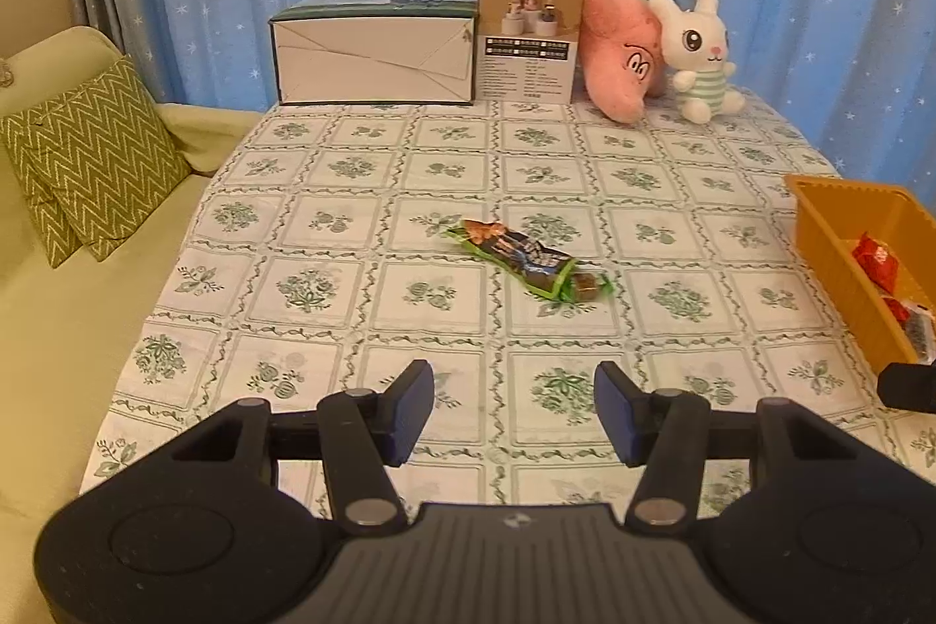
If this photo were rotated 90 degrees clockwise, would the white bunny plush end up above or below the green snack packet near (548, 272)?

below

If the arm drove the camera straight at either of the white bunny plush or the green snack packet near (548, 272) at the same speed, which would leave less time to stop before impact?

the green snack packet

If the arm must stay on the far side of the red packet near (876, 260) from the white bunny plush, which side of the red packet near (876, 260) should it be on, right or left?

right

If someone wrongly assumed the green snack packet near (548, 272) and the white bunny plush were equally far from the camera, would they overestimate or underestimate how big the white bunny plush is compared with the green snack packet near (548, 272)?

underestimate

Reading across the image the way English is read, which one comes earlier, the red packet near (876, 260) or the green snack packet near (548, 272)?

the green snack packet

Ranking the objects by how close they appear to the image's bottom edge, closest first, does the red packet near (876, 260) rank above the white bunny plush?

yes

